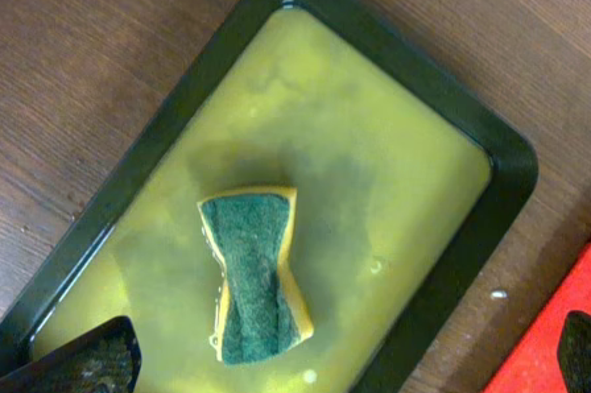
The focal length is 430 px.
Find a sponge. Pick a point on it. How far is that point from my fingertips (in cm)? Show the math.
Where the fingertips would meet: pixel (347, 338), depth ~ 9.5 cm
Sponge: pixel (264, 323), depth ~ 23.1 cm
Forward = object depth - fingertip depth = 23.1 - 9.5 = 13.6 cm
Right of the fingertips ~ -4.6 cm
Down from the fingertips ~ 4.0 cm
Straight-line distance = sqrt(forward**2 + right**2 + down**2) = sqrt(13.6**2 + (-4.6)**2 + 4.0**2) = 14.9 cm
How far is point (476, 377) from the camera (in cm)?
28.8
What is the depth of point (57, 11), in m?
0.237
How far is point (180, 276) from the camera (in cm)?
24.9
